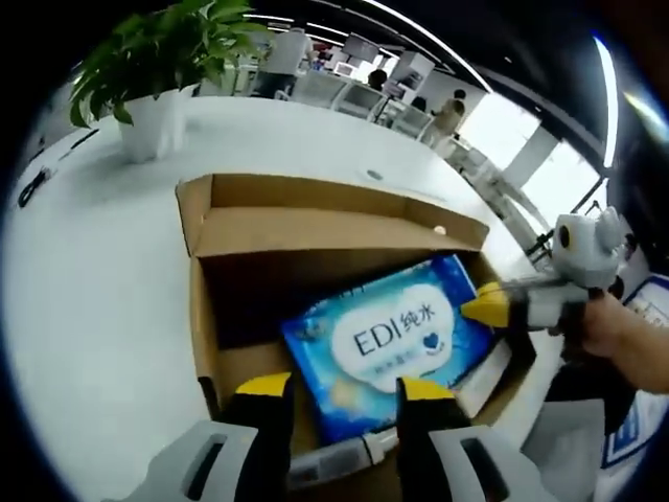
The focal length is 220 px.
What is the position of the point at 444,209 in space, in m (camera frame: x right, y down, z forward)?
(0.148, -0.096, 0.298)

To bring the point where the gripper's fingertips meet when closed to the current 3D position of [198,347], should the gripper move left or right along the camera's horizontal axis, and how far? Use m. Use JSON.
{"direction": "left", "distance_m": 0.061}

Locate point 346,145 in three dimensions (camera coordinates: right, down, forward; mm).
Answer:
(1, -339, 515)

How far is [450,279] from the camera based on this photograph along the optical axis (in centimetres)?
19.7

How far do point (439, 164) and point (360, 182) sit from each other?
679mm

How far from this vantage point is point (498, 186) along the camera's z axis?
3.56m

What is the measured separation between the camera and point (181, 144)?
283mm

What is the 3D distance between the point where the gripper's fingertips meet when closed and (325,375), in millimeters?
27

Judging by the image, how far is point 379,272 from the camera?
0.18 metres

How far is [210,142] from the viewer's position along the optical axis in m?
0.32

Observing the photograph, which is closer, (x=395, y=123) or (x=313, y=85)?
(x=313, y=85)

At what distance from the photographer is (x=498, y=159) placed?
3.46 m

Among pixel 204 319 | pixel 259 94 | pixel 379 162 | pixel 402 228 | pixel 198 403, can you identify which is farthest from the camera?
pixel 259 94

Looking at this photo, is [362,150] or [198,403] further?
[362,150]

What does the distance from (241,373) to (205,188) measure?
16.3 centimetres

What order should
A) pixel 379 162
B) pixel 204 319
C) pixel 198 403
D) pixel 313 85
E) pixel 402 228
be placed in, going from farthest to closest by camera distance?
pixel 313 85 > pixel 379 162 > pixel 402 228 > pixel 198 403 > pixel 204 319

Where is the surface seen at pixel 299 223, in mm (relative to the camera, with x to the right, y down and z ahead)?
(-41, -45, 190)

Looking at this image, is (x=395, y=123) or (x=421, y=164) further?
(x=395, y=123)

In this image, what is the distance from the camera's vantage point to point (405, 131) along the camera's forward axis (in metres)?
2.56

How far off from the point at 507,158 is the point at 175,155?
5.31 meters

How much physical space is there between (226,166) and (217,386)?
0.34 m

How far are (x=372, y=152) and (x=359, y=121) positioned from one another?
0.36 metres

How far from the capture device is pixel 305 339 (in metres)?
0.15

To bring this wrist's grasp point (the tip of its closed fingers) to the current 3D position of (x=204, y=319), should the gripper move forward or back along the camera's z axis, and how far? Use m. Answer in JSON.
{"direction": "back", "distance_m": 0.035}

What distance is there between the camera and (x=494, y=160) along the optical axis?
351.7 cm

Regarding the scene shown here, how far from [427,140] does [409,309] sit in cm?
336.0

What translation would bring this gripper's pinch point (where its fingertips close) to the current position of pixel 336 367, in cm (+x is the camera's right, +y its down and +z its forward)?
(-0.4, 1.4, 1.9)
